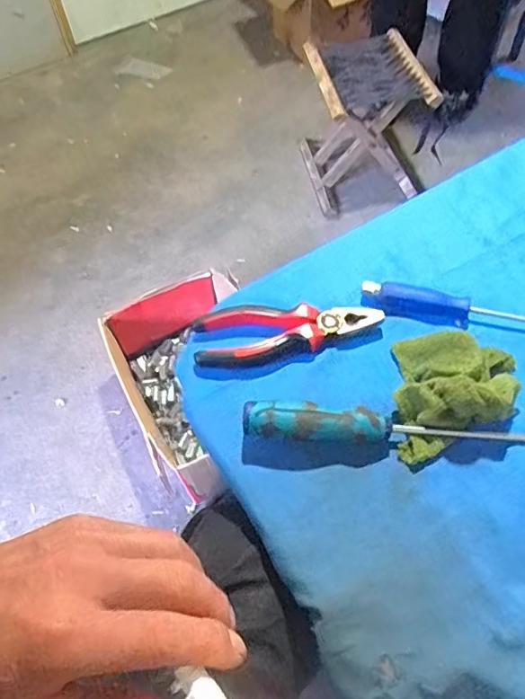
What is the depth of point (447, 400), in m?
0.373
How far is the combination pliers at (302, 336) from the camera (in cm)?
44.3
